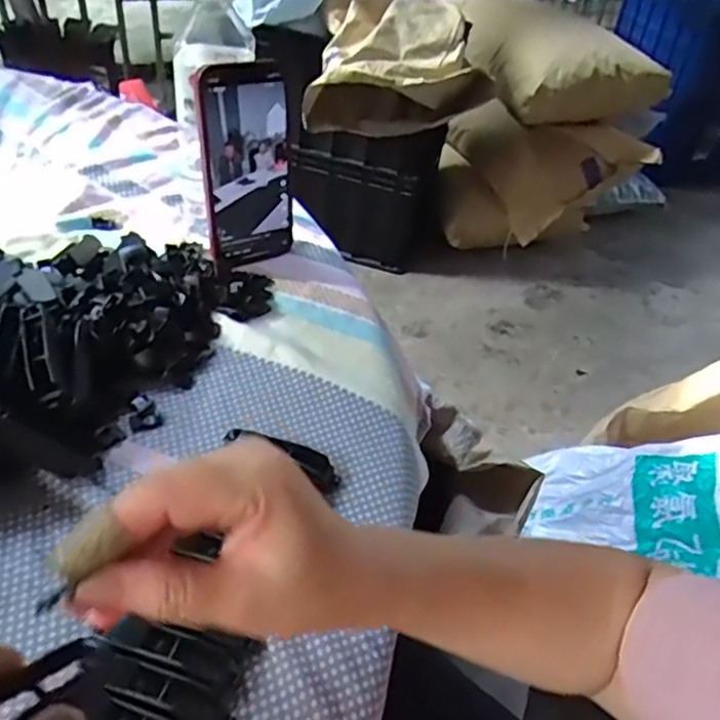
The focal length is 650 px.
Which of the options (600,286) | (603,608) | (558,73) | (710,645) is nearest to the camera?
(710,645)

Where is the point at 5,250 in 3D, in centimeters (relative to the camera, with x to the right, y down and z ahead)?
(-29.7, -9.2, 54.6)

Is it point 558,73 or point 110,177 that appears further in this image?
point 558,73

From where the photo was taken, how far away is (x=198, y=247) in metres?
0.584

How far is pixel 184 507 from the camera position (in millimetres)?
217

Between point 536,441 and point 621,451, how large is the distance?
1.581 ft

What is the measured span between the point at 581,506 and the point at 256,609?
3.049 feet

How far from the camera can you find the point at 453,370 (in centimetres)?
165.2

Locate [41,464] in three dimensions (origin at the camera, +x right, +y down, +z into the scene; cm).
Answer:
(-18.4, 6.0, 37.6)

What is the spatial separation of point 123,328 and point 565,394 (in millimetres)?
1369

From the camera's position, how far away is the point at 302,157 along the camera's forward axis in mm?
1937

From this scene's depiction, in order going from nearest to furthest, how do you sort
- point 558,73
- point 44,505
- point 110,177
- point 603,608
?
1. point 603,608
2. point 44,505
3. point 110,177
4. point 558,73

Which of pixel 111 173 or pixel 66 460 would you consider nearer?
pixel 66 460

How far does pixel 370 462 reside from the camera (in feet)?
1.386

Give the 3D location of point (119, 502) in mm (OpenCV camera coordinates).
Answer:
(-80, 47, 215)

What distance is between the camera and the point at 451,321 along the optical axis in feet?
6.195

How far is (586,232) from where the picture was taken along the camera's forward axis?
2352 millimetres

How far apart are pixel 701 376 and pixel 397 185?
1.071 m

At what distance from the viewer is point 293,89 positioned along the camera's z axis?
1.805 m

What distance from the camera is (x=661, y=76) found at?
6.569 feet

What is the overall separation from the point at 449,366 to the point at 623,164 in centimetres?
108.3

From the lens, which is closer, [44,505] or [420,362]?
[44,505]

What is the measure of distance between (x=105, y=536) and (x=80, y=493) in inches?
7.30
